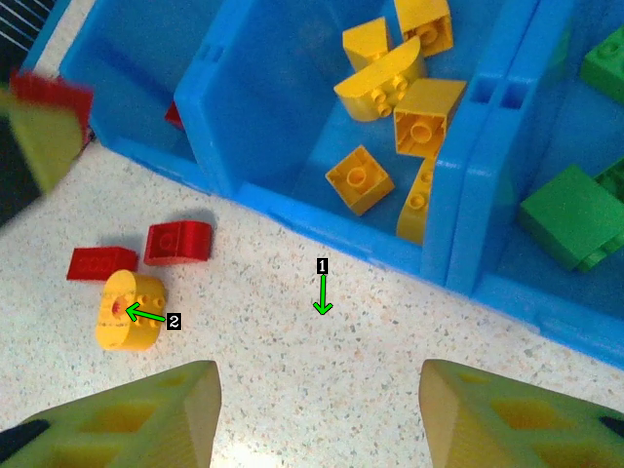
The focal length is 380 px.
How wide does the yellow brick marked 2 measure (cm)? 5.1 centimeters
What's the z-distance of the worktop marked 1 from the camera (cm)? 26.1 centimeters
